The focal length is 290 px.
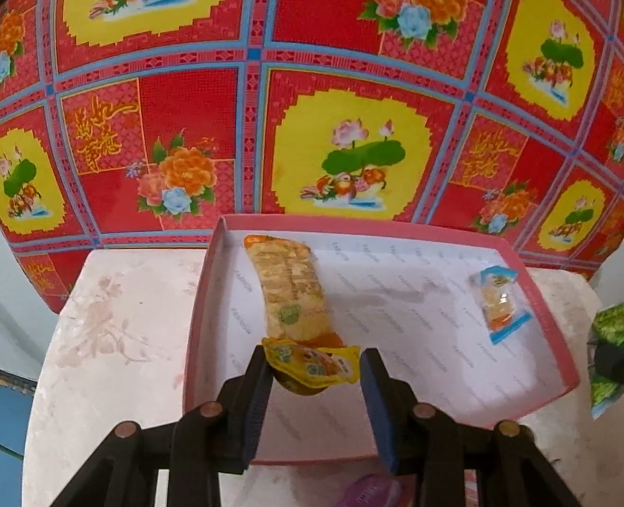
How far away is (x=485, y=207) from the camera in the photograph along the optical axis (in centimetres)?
23.9

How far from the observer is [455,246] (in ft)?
0.863

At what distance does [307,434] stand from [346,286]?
115 mm

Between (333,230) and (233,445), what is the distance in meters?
0.194

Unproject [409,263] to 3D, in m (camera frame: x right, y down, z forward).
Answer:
(0.089, 0.008, 0.253)

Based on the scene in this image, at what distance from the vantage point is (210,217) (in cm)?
22.1

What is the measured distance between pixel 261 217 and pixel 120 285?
0.416ft

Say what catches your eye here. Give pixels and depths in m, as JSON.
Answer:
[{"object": "small yellow snack packet", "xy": [309, 363], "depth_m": 0.108}, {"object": "long orange biscuit pack", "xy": [290, 293], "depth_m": 0.182}, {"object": "pink tray", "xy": [559, 349], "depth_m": 0.173}, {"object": "table", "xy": [111, 334], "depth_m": 0.161}]

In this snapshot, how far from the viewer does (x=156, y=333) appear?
0.172m

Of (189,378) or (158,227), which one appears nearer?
(189,378)

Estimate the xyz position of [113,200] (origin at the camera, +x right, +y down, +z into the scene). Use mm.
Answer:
(-159, -46, 192)

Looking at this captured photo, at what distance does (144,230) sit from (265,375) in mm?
185

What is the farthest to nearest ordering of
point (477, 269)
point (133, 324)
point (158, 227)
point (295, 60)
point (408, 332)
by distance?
1. point (477, 269)
2. point (158, 227)
3. point (408, 332)
4. point (133, 324)
5. point (295, 60)

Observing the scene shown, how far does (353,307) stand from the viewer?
0.209 meters

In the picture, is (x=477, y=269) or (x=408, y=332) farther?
(x=477, y=269)

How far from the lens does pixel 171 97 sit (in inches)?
5.91

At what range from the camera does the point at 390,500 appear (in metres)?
0.101

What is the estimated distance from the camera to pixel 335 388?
0.161m
